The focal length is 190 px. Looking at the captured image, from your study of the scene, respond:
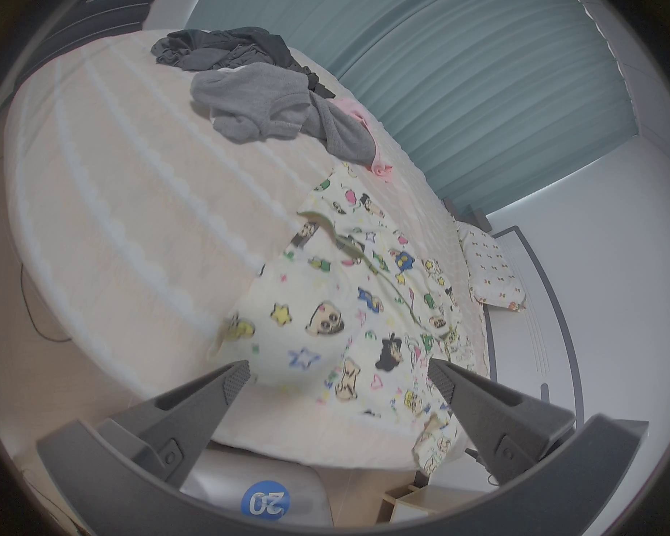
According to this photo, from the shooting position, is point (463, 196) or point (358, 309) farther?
point (463, 196)

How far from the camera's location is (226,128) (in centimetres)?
20.3

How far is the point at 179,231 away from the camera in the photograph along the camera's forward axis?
14.1 cm

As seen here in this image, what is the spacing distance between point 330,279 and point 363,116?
1.556 ft

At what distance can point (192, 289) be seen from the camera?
0.439ft

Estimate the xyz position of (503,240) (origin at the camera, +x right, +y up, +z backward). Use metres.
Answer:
(1.318, 0.220, -1.147)

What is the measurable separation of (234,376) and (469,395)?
104 millimetres

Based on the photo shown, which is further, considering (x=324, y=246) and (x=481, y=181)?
(x=481, y=181)

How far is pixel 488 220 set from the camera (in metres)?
1.378

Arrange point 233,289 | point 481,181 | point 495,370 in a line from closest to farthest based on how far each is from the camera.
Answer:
1. point 233,289
2. point 495,370
3. point 481,181

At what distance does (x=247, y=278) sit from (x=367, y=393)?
193mm

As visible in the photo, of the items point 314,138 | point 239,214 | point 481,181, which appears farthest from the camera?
point 481,181

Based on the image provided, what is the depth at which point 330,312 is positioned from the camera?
8.55 inches

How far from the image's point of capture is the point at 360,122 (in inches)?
15.54

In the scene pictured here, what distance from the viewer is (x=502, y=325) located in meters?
0.837

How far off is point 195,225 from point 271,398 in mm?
175

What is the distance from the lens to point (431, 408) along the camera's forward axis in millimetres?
273

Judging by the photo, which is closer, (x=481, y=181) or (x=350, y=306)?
(x=350, y=306)

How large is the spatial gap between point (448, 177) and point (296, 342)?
172.7 centimetres

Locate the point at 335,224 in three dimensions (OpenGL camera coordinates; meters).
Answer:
(0.001, 0.065, -0.279)

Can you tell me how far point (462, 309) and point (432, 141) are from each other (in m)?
1.273

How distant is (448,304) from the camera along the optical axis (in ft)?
1.496

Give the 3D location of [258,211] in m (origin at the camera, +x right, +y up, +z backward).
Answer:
(-0.090, 0.067, -0.208)
